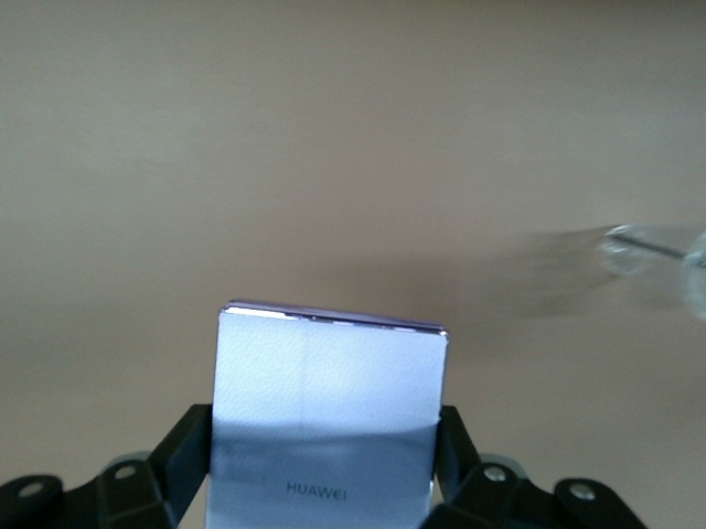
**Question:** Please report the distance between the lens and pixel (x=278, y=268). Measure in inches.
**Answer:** about 18.5 in

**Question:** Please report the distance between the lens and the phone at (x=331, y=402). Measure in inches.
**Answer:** about 5.3 in

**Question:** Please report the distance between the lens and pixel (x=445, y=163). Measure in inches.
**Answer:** about 18.6 in

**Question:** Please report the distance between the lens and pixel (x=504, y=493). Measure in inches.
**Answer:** about 4.0 in

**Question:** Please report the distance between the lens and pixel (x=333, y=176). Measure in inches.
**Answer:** about 18.1 in

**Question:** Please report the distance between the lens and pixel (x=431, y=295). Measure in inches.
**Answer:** about 19.5 in

